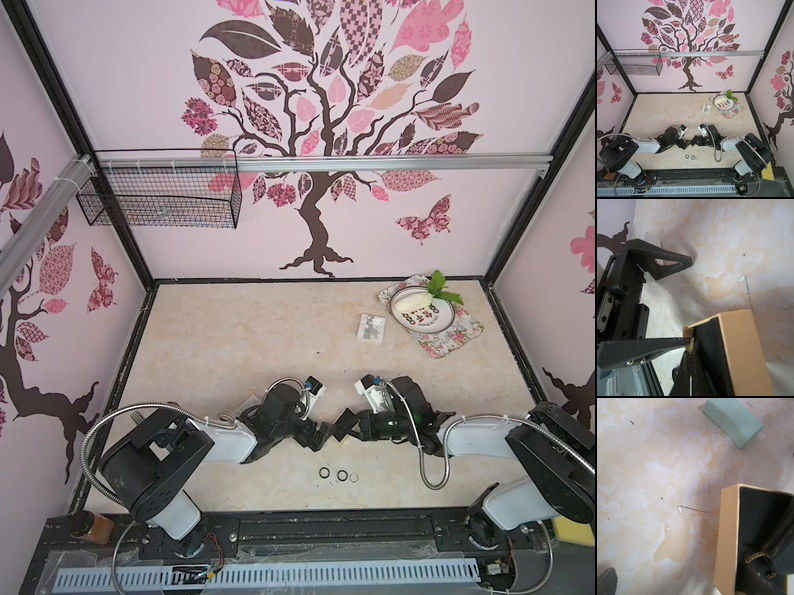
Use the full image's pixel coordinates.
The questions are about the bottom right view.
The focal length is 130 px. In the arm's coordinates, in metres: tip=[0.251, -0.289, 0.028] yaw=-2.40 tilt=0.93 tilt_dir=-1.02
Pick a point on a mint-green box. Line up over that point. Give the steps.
Mint-green box: at (732, 418)
Spot straight below the gripper: (673, 573)
Offset right in the image ≈ 0.076 m
Offset up in the image ≈ 0.179 m
Image right, in the arm's axes = (cos(yaw), sin(yaw)) = (cos(-2.40), sin(-2.40)) = (-0.737, -0.675)
Image up, in the arm's axes = (-sin(yaw), cos(yaw)) = (0.675, -0.737)
Move = offset right * image right + offset up * image up = 0.076 * (-0.737, -0.675) + 0.179 * (0.675, -0.737) = (0.065, -0.183) m
Target = tip + move = (0.251, -0.289) + (0.065, -0.183) = (0.316, -0.472) m
Distance to move = sqrt(0.065^2 + (-0.183)^2) = 0.194 m
Already lined up (within 0.02 m)? 0.194 >= 0.02, so no
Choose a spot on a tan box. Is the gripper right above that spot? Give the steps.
Tan box: at (726, 541)
Spot straight below the gripper: (673, 573)
Offset right in the image ≈ 0.034 m
Offset up in the image ≈ 0.021 m
Image right, in the arm's axes = (cos(yaw), sin(yaw)) = (cos(-2.40), sin(-2.40)) = (-0.737, -0.675)
Image up, in the arm's axes = (-sin(yaw), cos(yaw)) = (0.675, -0.737)
Move = offset right * image right + offset up * image up = 0.034 * (-0.737, -0.675) + 0.021 * (0.675, -0.737) = (-0.011, -0.038) m
Target = tip + move = (0.251, -0.289) + (-0.011, -0.038) = (0.240, -0.327) m
Distance to move = sqrt((-0.011)^2 + (-0.038)^2) = 0.040 m
Lined up (within 0.02 m)? 0.040 >= 0.02, so no
